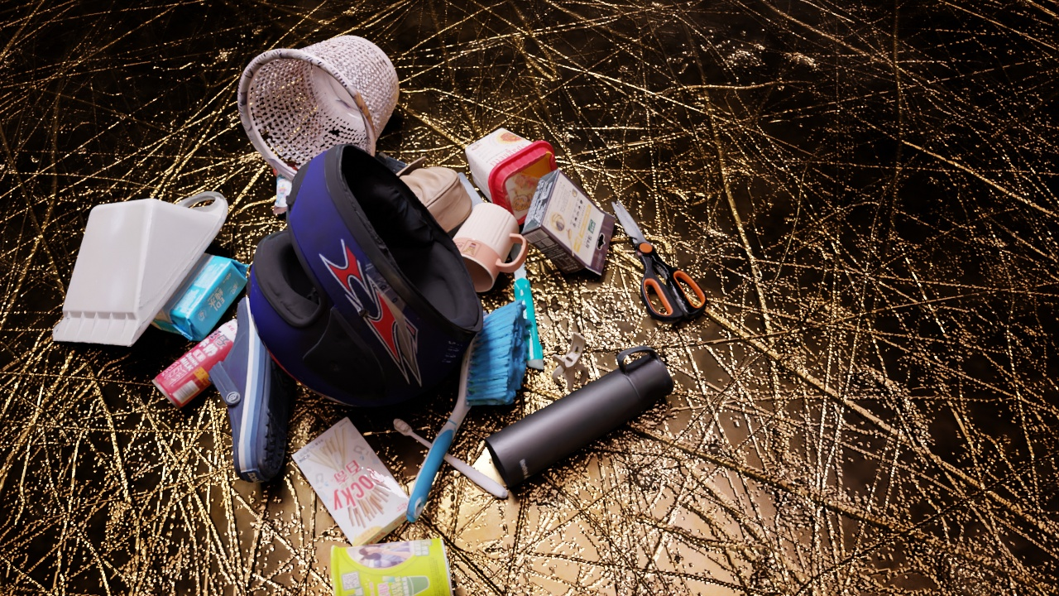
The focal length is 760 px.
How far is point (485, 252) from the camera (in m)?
1.054
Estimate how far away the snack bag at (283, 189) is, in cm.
122.8
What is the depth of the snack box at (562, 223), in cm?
110.8
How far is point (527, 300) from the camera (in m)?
1.078
